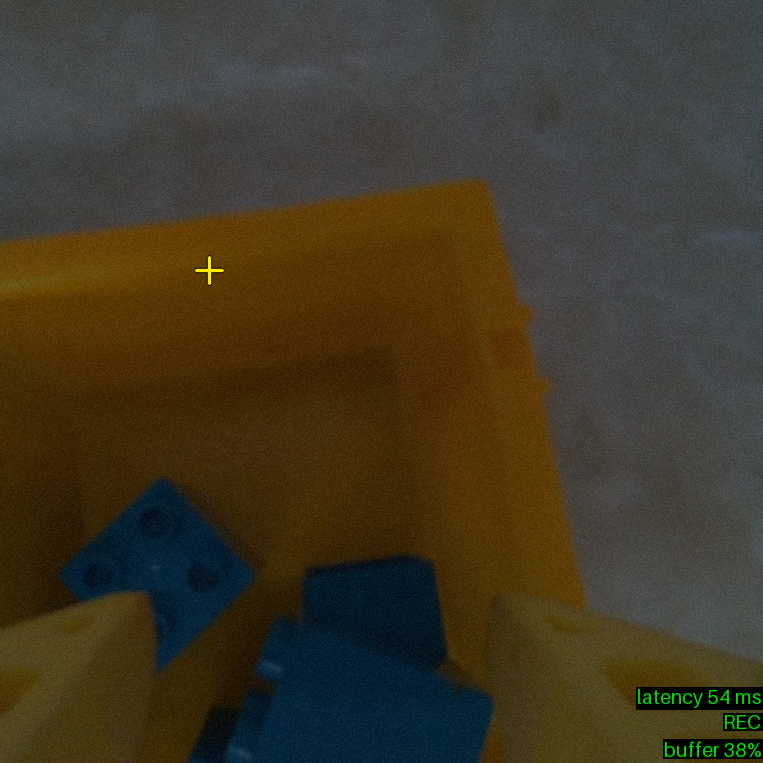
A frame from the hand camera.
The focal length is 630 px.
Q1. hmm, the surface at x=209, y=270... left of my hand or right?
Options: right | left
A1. left

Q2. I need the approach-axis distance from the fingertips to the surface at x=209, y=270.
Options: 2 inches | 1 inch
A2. 2 inches

